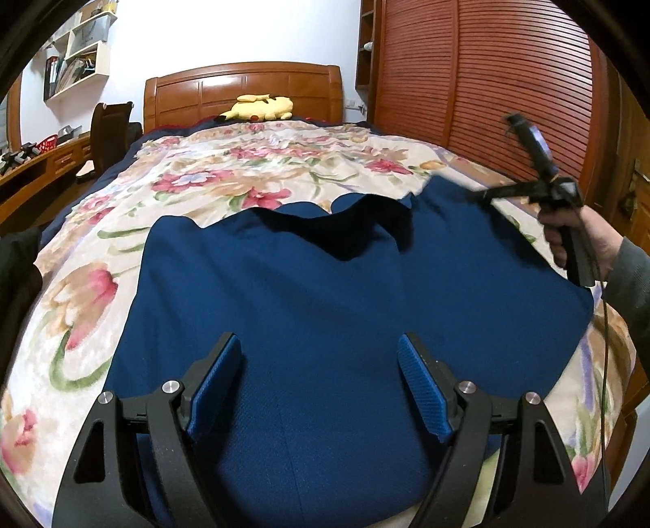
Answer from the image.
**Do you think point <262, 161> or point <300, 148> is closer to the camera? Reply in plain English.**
For point <262, 161> versus point <300, 148>, closer to the camera is point <262, 161>.

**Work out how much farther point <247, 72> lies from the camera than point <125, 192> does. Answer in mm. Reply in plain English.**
The extra depth of point <247, 72> over point <125, 192> is 733mm.

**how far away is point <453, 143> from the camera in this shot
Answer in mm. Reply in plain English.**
Point <453, 143> is at a depth of 870mm.

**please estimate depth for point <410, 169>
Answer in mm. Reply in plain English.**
Along the camera's viewing axis, point <410, 169> is 643mm out.

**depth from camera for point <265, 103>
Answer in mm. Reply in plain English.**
The distance from the camera to point <265, 103> comes out to 1240mm.

